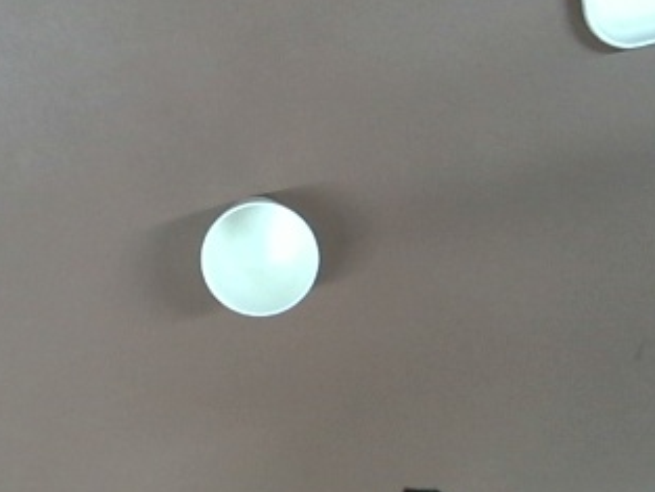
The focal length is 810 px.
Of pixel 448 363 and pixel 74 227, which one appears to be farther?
pixel 448 363

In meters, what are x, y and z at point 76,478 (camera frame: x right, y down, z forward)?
(-0.204, 0.189, 0.639)

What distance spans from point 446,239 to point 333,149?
0.111m

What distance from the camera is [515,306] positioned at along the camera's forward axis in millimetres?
652

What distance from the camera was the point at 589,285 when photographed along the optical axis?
656mm

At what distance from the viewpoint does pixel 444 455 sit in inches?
26.51

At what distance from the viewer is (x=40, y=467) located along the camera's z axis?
63.4 cm

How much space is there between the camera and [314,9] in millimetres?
582

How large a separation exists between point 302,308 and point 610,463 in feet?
0.925

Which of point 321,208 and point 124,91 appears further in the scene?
point 321,208

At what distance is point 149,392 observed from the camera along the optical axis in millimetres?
631

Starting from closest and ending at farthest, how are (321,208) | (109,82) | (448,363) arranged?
(109,82)
(321,208)
(448,363)

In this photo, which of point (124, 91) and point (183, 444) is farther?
point (183, 444)

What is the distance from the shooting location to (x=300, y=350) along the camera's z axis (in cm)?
63.8

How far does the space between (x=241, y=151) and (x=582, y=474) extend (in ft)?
1.246

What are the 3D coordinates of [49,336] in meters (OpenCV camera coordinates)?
(-0.217, 0.070, 0.610)

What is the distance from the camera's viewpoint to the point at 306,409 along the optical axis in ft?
2.132

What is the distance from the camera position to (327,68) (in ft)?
1.945

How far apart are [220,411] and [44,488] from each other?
15.9cm

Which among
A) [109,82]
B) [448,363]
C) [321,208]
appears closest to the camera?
[109,82]

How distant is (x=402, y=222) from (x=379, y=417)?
0.158 metres

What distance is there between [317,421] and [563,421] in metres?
0.196

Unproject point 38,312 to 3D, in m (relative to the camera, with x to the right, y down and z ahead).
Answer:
(-0.223, 0.052, 0.605)
